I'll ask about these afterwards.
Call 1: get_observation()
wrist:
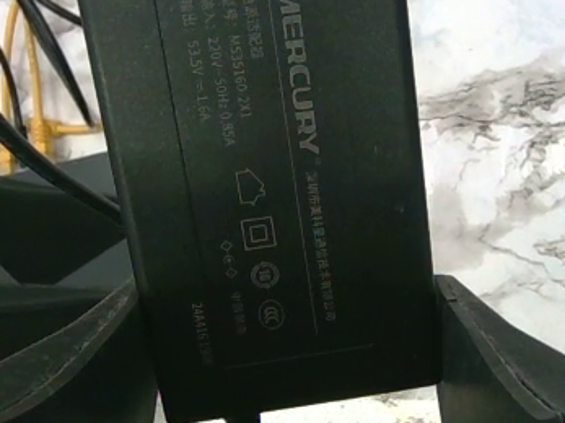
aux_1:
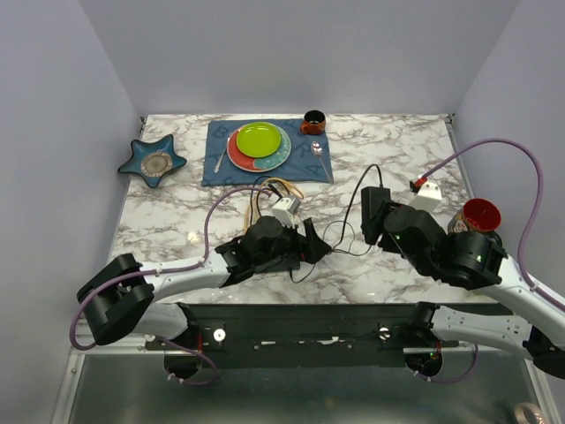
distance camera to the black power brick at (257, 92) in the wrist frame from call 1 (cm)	11.5
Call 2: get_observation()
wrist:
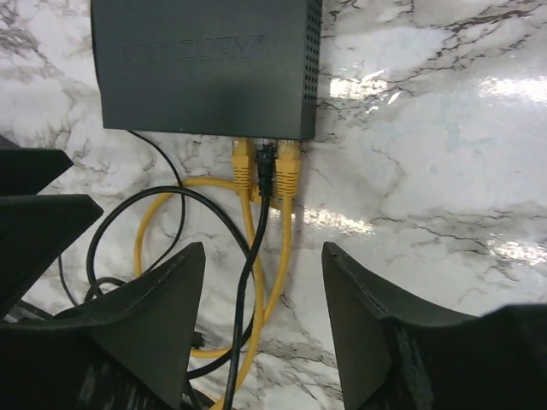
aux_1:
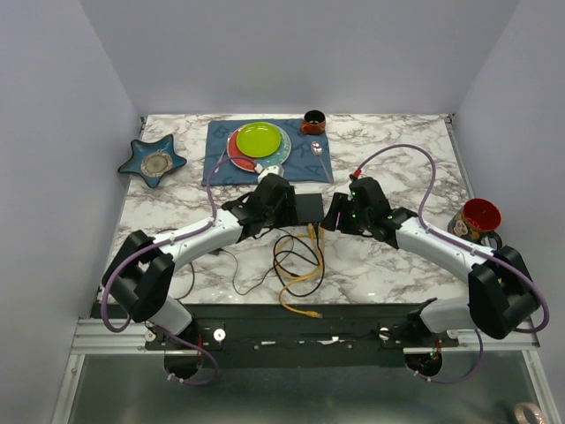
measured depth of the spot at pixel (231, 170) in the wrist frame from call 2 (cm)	23.9
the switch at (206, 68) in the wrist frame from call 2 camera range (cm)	19.9
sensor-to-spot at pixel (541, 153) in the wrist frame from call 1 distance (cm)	36.0
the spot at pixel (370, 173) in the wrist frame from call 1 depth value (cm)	12.0
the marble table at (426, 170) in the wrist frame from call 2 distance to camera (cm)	18.3
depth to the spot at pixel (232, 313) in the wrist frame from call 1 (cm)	12.5
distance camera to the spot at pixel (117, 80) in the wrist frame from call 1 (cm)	11.4
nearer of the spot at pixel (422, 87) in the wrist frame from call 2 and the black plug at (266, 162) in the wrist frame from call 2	spot at pixel (422, 87) in the wrist frame from call 2
